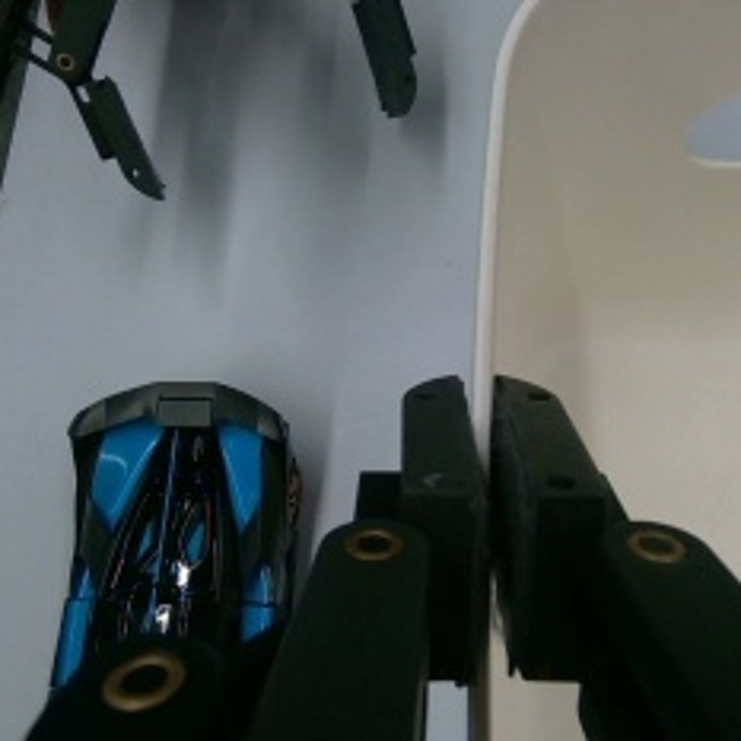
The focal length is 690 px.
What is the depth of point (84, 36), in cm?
21.0
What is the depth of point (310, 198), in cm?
27.5
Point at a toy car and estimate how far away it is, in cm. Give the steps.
Pixel: (186, 462)
Opposite edges: (79, 531), (294, 548)
Span in pixels = sqrt((294 - 79)^2 + (548 - 531)^2) = 216 px
Physical span ≈ 6.4 cm
Depth = focal length * physical span / span in pixels = 690 * 6.4 / 216 = 20.4 cm
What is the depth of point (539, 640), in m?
0.077
